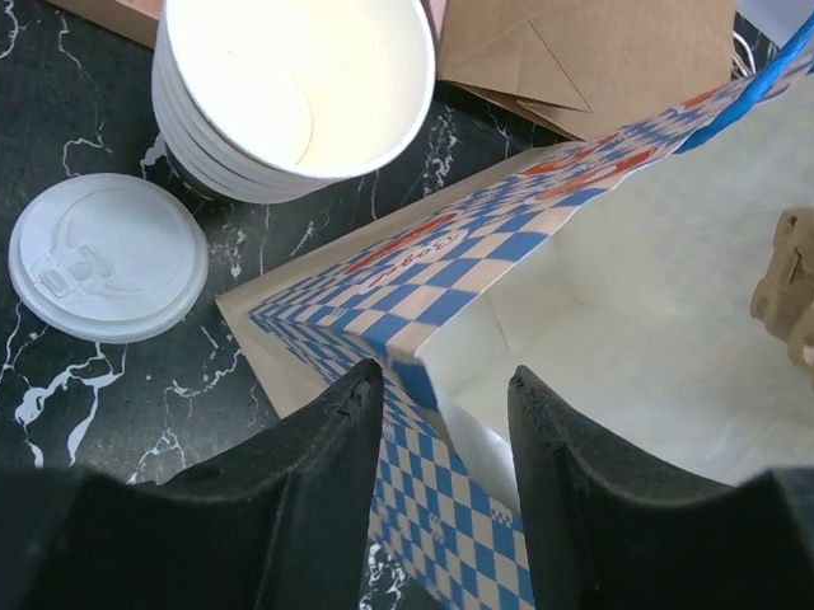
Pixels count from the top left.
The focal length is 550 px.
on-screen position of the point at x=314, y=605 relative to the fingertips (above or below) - below
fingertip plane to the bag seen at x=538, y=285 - 20.9 centimetres
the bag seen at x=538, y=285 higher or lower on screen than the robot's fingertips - higher
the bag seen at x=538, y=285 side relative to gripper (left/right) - right
